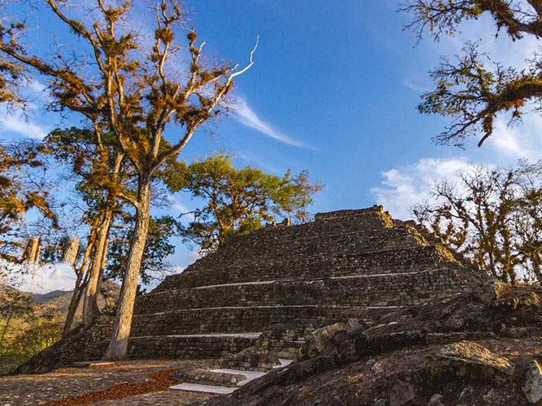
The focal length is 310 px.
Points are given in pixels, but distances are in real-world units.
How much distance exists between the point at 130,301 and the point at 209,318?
3224mm

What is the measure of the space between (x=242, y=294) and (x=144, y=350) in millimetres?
4333

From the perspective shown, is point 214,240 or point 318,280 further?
point 214,240

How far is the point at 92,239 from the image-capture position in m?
17.5

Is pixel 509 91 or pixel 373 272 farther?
pixel 373 272

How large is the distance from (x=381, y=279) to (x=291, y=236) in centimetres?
1020

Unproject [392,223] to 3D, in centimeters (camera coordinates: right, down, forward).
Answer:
(835, 143, 2087)

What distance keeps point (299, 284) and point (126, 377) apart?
734 cm

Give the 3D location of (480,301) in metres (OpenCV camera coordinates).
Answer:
(1.79, 0.84, 2.53)

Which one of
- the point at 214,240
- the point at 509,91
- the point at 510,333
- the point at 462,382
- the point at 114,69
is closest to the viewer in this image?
the point at 462,382

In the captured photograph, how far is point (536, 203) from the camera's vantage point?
18.7m

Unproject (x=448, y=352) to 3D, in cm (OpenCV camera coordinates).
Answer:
(100, 84, 169)

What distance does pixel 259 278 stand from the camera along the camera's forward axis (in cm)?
1599

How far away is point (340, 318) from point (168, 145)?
14.7m

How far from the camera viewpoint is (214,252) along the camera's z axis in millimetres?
25115

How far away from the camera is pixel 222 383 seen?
619 cm

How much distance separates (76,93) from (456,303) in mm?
14623

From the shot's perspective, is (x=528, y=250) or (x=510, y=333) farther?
(x=528, y=250)

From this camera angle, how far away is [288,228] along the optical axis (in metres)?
22.6

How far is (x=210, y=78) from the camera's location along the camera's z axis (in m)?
13.9

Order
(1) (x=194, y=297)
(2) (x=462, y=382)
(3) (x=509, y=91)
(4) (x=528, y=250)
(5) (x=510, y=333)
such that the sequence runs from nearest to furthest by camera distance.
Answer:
(2) (x=462, y=382), (5) (x=510, y=333), (3) (x=509, y=91), (1) (x=194, y=297), (4) (x=528, y=250)

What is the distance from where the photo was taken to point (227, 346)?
35.4 feet

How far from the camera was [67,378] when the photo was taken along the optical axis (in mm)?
7104
